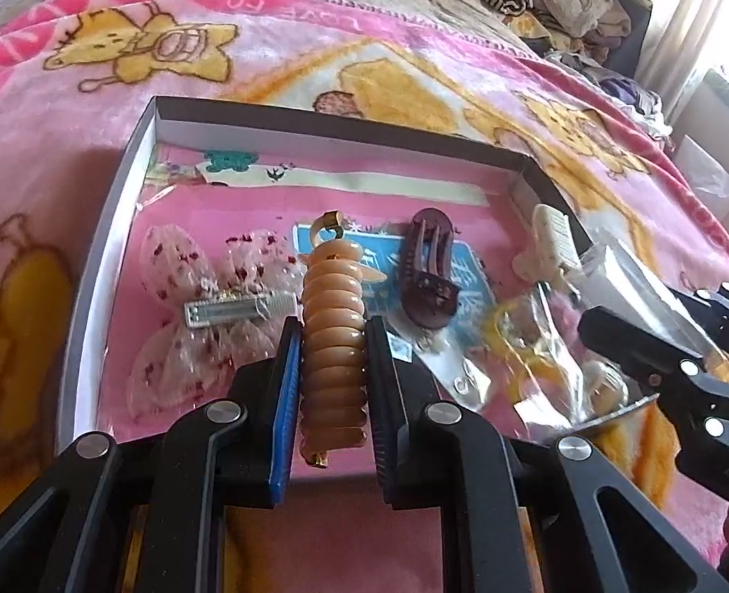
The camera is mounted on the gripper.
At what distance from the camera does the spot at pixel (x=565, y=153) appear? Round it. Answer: 45 centimetres
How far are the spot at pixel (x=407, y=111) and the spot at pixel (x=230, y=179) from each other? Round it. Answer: 22 centimetres
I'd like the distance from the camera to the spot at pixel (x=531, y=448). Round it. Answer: 8 centimetres
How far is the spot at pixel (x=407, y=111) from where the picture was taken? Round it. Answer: 39 centimetres
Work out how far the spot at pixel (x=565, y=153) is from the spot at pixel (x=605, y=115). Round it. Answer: 25 centimetres
